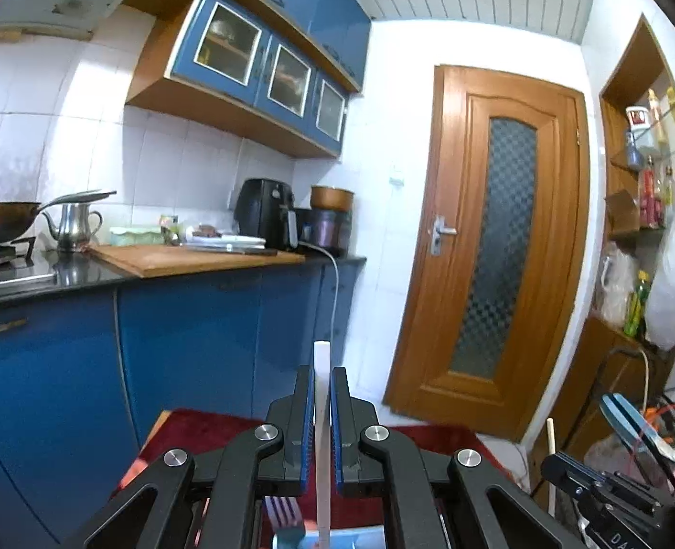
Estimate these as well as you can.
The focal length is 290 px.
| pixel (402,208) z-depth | 145.8 centimeters |
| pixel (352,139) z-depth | 153.7 centimeters |
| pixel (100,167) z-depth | 71.4 centimeters |
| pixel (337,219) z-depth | 138.8 centimeters |
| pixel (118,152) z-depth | 76.0 centimeters |
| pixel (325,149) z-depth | 142.2 centimeters |
